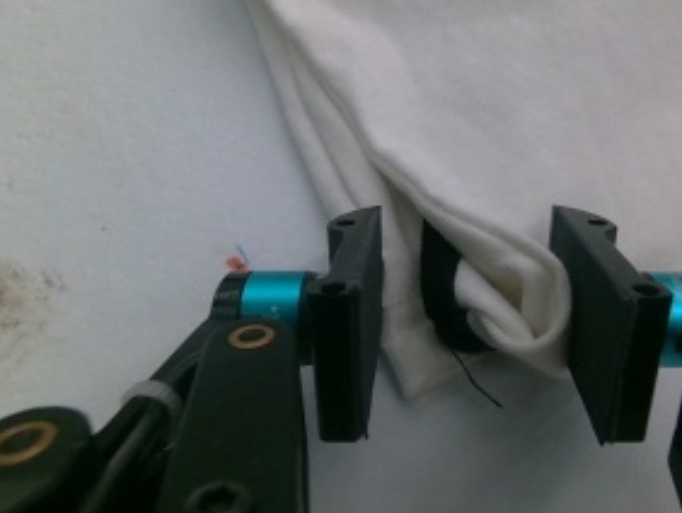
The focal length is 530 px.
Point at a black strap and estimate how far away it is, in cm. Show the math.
Location: (441, 255)
Opposite edges: (424, 223), (465, 352)
Apparent size = sqrt((465 - 424)^2 + (352 - 223)^2) = 135 px
Actual size ≈ 2.6 cm
Distance = focal length * actual size / apparent size = 530 * 2.6 / 135 = 10.2 cm
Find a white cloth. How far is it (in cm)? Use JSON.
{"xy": [646, 90], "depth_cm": 13.8}
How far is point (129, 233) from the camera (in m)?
0.12
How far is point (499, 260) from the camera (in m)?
0.09
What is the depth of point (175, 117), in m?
0.13
